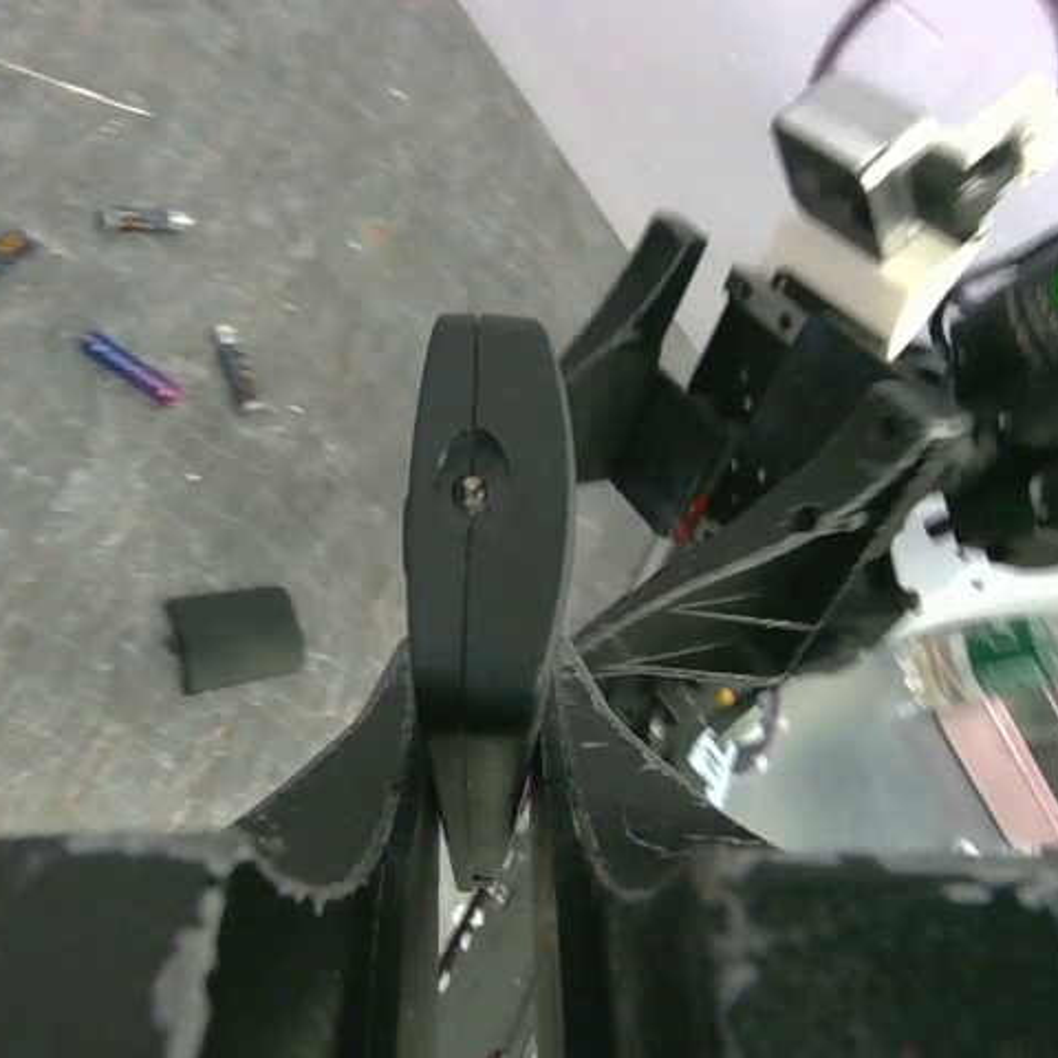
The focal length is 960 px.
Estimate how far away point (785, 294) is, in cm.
30.8
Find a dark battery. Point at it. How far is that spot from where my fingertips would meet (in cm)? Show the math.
Where the fingertips would meet: at (487, 651), depth ≈ 14.9 cm
Dark battery: at (144, 375), depth ≈ 39.7 cm
Forward = object depth - fingertip depth = 39.7 - 14.9 = 24.8 cm
Right of the fingertips ≈ -14.7 cm
Down from the fingertips ≈ -8.4 cm
Distance = sqrt(forward^2 + right^2 + down^2) = sqrt(24.8^2 + (-14.7)^2 + (-8.4)^2) = 30.0 cm
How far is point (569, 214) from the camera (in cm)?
71.3
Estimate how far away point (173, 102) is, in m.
0.467
